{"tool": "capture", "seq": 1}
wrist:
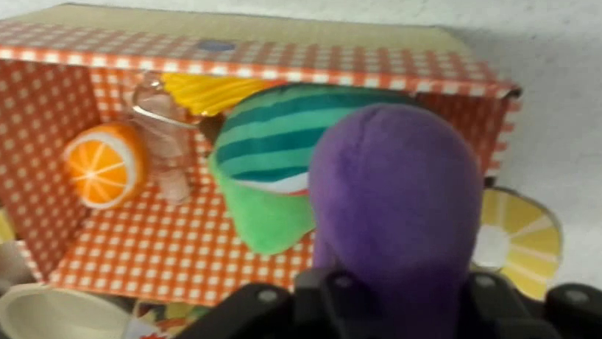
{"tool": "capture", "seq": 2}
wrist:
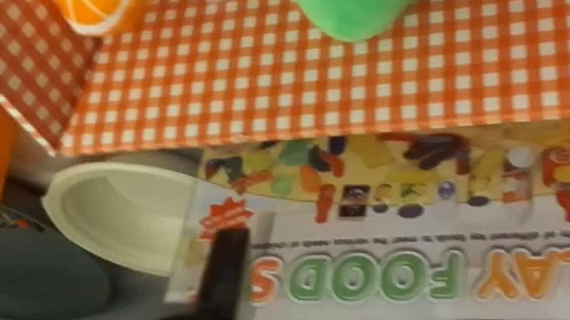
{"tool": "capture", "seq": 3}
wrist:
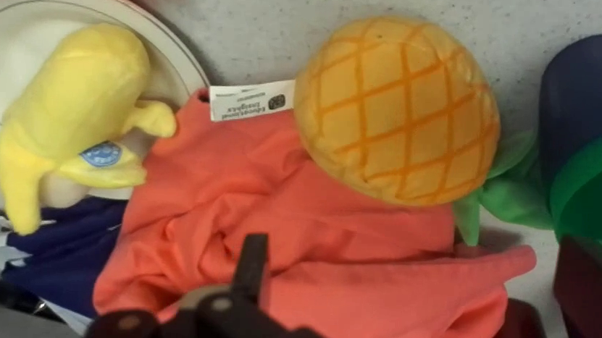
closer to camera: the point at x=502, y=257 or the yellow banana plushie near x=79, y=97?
The yellow banana plushie near x=79, y=97.

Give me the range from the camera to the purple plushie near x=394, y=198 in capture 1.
12.9 cm.

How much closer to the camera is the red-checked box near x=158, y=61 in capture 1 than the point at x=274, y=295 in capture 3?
6.9 cm.

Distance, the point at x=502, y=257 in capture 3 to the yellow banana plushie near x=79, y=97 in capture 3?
26.4 cm.

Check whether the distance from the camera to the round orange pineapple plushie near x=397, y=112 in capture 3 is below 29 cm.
Yes.

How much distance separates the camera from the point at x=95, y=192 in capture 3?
35.0 cm.

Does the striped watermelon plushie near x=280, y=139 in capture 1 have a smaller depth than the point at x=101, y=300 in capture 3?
Yes.

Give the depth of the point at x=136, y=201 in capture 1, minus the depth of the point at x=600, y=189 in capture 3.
13.7 cm.

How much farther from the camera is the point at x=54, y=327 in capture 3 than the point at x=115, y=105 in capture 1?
13.2 cm.

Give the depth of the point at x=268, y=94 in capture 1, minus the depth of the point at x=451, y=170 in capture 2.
-9.2 cm.

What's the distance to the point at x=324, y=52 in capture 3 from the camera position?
23.8 cm.

